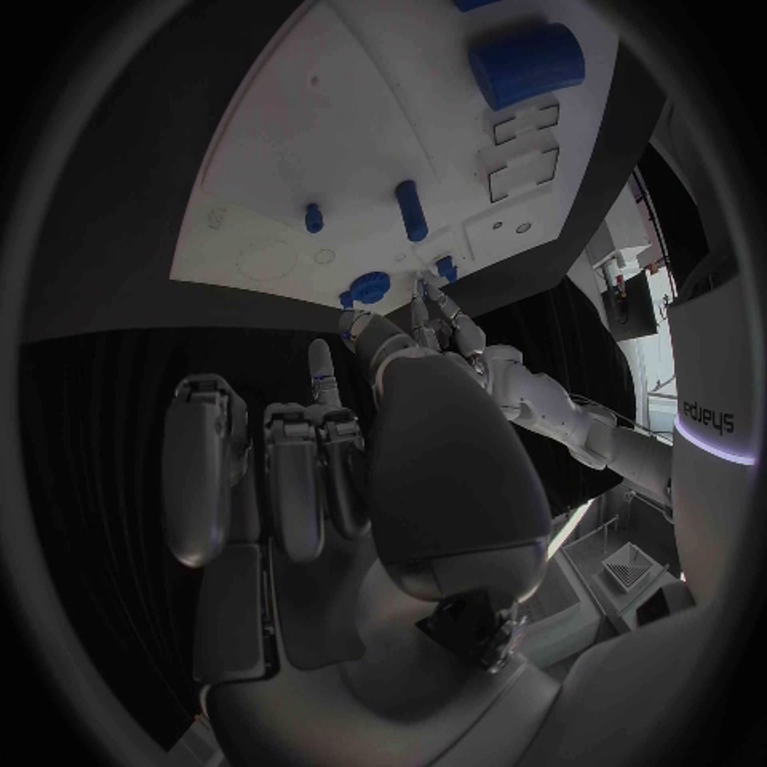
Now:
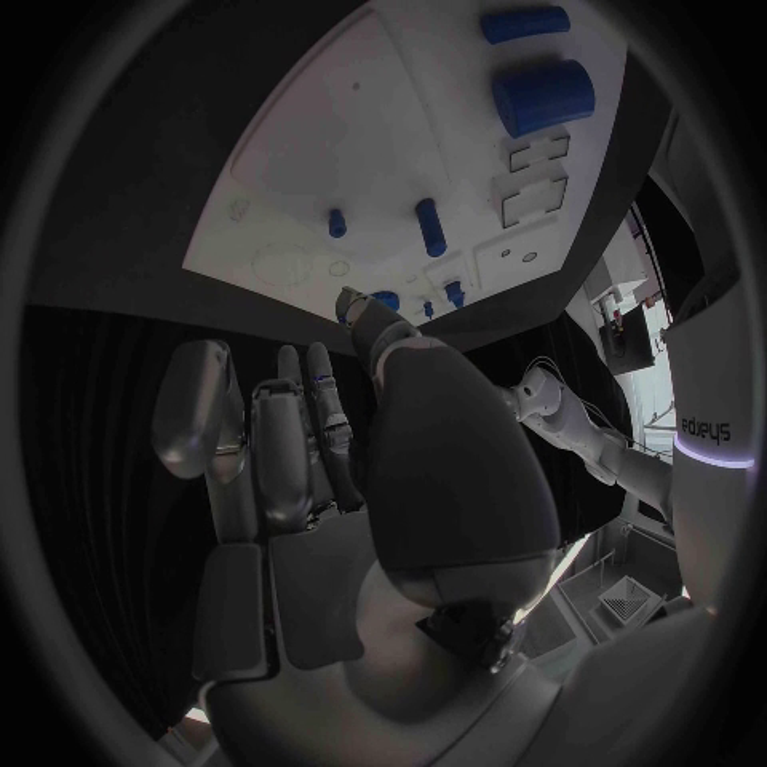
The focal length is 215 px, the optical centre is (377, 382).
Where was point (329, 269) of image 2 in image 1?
[315, 258]
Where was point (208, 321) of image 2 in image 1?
[202, 322]
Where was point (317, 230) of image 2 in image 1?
[295, 226]
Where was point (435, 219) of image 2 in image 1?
[416, 202]
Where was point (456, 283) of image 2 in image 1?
[447, 258]
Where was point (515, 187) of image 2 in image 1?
[501, 160]
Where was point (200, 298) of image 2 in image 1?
[191, 302]
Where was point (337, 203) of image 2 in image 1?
[314, 197]
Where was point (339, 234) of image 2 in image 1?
[316, 229]
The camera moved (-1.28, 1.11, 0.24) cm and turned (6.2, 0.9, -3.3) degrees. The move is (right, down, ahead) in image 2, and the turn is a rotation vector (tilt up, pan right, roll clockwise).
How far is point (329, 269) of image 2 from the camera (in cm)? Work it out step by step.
In image 1: (315, 258)
Lens distortion: too large to triangulate
Estimated depth ~ 22.0 cm
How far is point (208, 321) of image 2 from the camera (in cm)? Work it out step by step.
In image 1: (202, 322)
Lens distortion: too large to triangulate
Estimated depth ~ 23.6 cm
